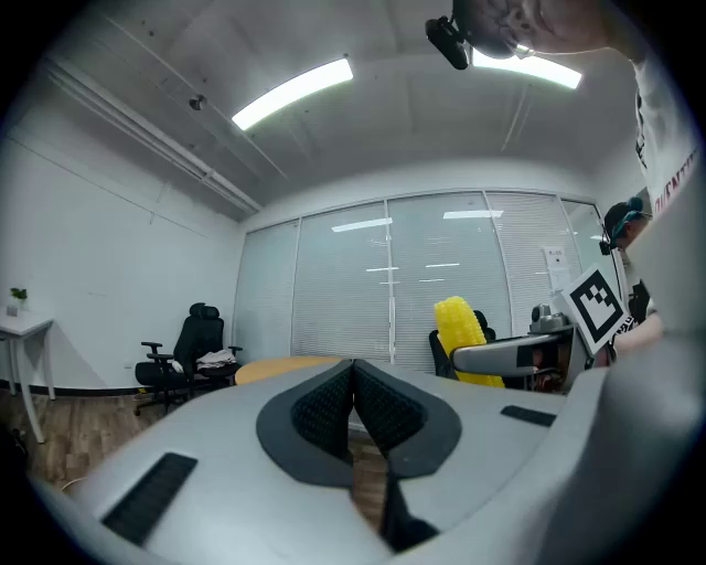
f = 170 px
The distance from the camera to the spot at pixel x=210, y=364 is 143 cm.
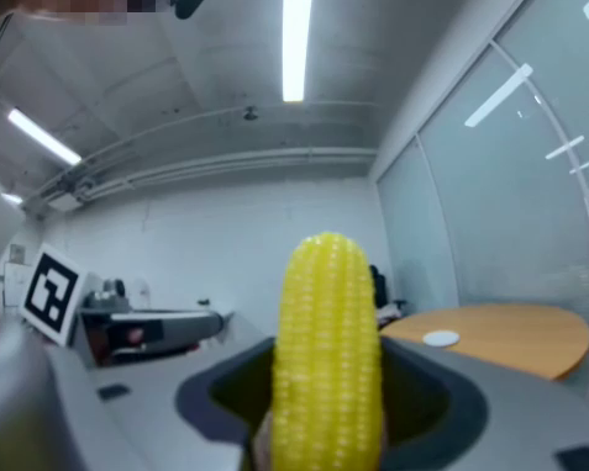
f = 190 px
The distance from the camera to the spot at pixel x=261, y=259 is 261 cm.
